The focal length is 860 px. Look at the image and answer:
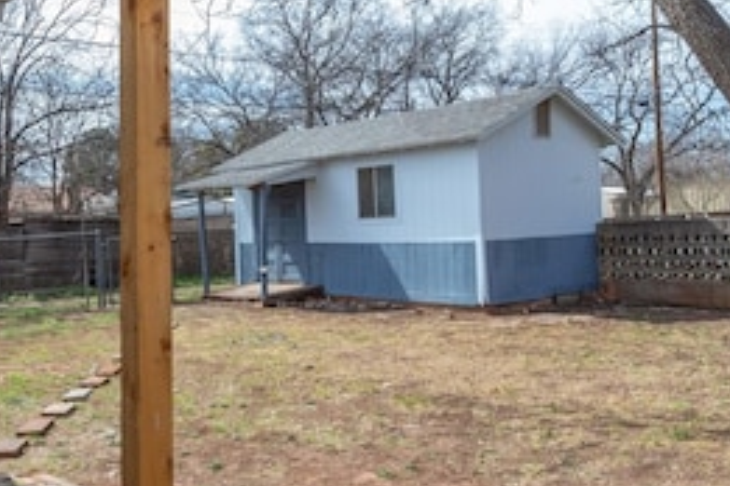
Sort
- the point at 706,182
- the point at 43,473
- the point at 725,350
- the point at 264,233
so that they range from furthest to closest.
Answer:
the point at 706,182 > the point at 264,233 > the point at 725,350 > the point at 43,473

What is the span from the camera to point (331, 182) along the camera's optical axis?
14.7m

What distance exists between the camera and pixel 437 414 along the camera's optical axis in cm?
610

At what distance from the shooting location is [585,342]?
9587 millimetres

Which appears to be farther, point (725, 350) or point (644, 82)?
point (644, 82)

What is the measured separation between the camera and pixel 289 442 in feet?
17.5

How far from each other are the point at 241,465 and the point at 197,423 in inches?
43.2

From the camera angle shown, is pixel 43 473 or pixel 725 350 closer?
pixel 43 473

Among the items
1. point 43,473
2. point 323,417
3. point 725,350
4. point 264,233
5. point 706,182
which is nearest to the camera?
point 43,473

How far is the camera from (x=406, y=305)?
1337 cm

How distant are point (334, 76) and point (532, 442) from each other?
2190cm

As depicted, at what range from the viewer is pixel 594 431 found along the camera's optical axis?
5.69 m

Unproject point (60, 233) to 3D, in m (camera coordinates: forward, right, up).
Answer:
(14.93, -5.58, 0.18)

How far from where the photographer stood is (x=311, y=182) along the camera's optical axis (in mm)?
15014

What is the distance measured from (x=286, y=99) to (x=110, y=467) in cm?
2232

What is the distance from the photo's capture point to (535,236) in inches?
519

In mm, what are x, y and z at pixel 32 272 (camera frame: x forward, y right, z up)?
(14618, -5988, -530)

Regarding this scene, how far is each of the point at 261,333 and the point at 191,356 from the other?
1790 millimetres

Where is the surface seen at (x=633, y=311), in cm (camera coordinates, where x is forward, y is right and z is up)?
(1238, 352, -92)

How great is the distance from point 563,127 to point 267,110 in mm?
13670

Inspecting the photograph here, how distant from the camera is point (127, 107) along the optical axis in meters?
1.95

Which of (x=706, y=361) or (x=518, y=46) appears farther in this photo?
(x=518, y=46)

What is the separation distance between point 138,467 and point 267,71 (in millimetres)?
24835
